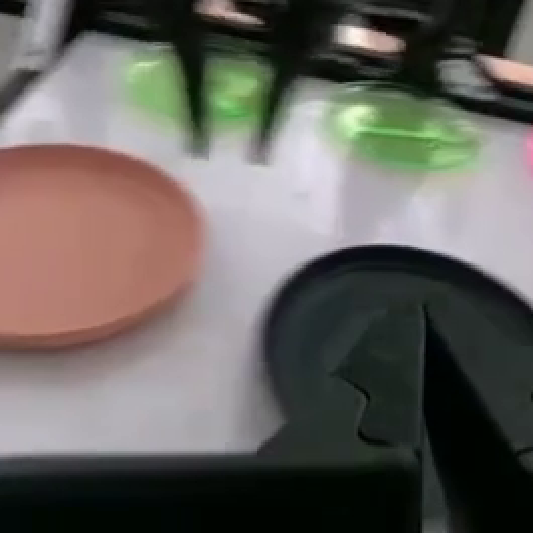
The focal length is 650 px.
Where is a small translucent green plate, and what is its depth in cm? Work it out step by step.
Location: (401, 127)
Opposite edges: (331, 109), (478, 151)
Apparent size = sqrt((478 - 331)^2 + (151 - 109)^2) = 153 px
True size ≈ 15.2 cm
Depth = focal length * true size / apparent size = 650 * 15.2 / 153 = 64.6 cm
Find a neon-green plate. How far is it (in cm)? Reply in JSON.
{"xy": [236, 71], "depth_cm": 67.0}
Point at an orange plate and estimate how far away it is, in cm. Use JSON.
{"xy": [39, 242], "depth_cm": 42.0}
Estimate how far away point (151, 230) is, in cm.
45.0
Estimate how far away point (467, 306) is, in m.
0.441
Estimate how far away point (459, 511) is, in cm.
7.9
